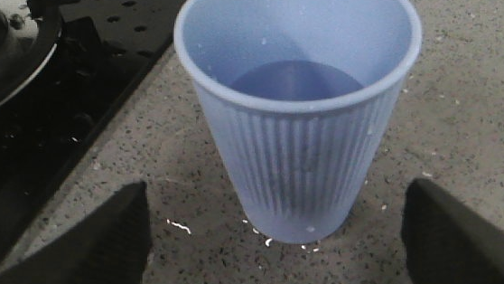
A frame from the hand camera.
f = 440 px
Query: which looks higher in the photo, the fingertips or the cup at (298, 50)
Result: the cup at (298, 50)
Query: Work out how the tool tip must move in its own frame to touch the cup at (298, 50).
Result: right: 0.3 in / up: 0.8 in / forward: 3.7 in
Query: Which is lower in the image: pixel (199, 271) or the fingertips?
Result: pixel (199, 271)
